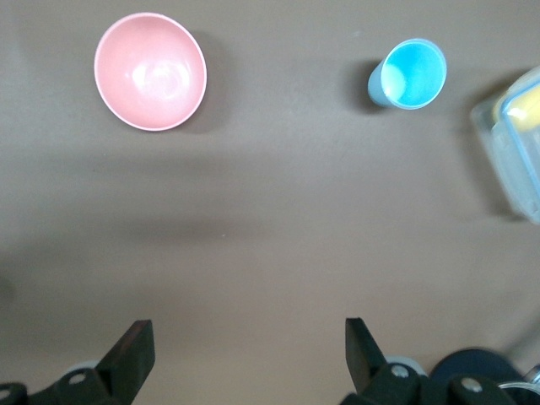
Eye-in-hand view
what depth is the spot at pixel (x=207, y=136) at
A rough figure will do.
461 mm
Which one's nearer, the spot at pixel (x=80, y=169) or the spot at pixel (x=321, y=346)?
the spot at pixel (x=80, y=169)
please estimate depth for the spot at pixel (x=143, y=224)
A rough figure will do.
484 mm
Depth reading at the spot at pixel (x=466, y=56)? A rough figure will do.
450 mm
